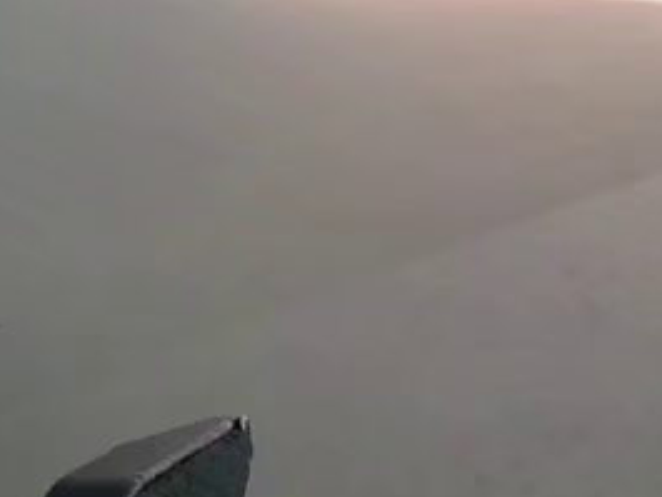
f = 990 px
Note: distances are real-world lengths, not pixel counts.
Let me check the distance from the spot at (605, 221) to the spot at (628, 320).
It's about 8.2 cm.

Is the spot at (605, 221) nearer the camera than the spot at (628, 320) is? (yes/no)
no

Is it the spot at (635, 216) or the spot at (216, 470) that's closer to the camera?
The spot at (216, 470) is the nearer one.

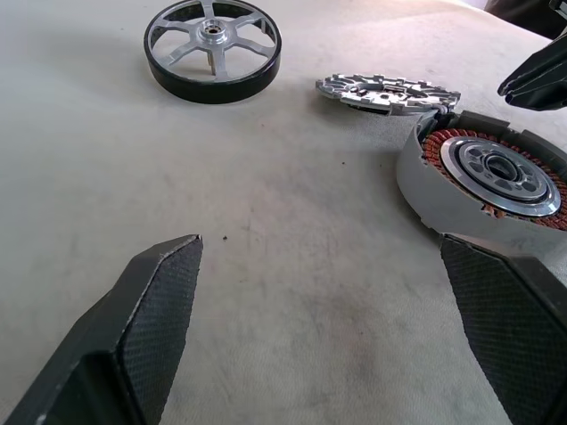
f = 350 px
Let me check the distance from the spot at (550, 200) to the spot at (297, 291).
It's about 13.2 cm.

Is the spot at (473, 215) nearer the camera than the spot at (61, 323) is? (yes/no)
no

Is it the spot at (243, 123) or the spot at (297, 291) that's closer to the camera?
The spot at (297, 291) is the nearer one.

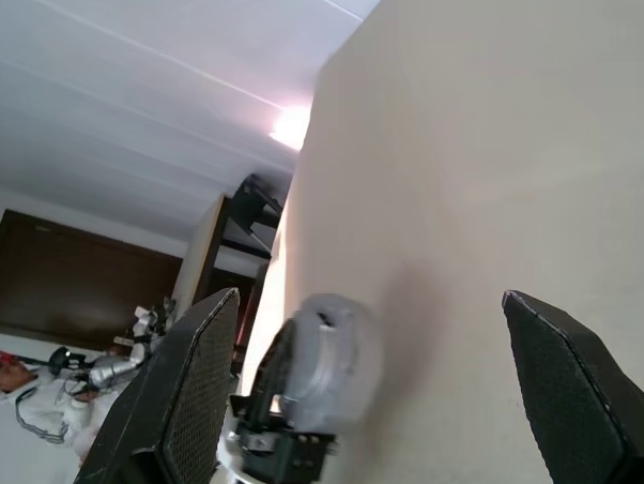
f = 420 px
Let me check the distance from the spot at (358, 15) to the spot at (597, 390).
It's about 79.7 cm.

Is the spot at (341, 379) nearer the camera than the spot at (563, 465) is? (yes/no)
no

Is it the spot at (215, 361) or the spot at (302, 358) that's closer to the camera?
The spot at (215, 361) is the nearer one.

